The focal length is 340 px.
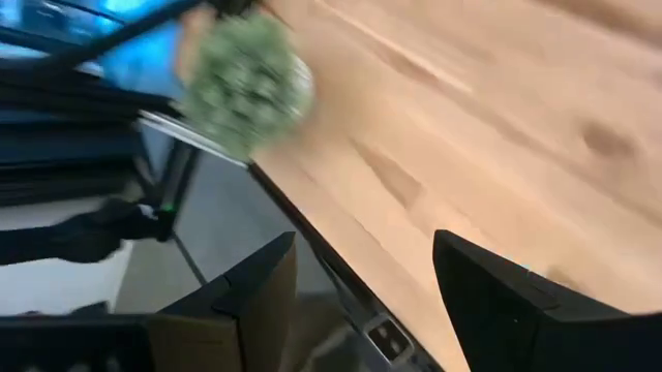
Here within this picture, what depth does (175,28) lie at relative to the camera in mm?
602

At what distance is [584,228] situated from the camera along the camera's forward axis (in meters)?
0.26

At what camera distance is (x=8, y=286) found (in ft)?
6.81

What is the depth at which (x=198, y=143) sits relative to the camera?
46.1 centimetres

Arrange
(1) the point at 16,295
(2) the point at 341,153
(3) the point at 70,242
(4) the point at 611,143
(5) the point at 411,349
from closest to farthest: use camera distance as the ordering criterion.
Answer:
(4) the point at 611,143 → (5) the point at 411,349 → (2) the point at 341,153 → (3) the point at 70,242 → (1) the point at 16,295

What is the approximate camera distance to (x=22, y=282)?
2119 mm

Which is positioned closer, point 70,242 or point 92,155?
point 70,242

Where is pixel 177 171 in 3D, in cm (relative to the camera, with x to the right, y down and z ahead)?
(-29.0, -2.8, 60.6)

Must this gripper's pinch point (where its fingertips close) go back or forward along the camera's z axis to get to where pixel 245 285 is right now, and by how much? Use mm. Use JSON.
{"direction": "back", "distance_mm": 41}

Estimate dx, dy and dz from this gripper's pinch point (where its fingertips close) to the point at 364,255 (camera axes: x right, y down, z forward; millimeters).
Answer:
(21, 61, 276)

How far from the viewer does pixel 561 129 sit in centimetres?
26.6

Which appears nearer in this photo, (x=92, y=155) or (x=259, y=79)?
(x=259, y=79)

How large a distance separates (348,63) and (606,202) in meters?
0.28

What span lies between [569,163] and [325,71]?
10.74 inches

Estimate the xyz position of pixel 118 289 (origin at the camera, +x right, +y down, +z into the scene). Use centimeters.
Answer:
(-169.6, 80.1, 257.5)

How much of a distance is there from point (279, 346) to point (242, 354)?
0.03 metres

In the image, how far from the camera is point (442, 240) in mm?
99

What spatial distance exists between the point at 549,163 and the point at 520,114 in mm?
48

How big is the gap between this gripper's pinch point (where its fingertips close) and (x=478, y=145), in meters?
0.23

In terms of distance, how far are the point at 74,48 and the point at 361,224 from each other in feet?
1.27

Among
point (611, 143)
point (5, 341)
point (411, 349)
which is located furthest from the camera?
point (411, 349)

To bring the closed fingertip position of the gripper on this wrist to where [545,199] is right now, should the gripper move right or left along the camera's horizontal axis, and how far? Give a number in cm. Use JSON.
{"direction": "right", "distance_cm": 16.2}

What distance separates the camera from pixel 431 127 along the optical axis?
330 mm

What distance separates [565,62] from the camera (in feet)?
0.86

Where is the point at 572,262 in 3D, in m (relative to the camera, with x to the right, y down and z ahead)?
(0.188, 0.061, 0.266)

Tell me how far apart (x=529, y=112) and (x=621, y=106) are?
0.06 meters
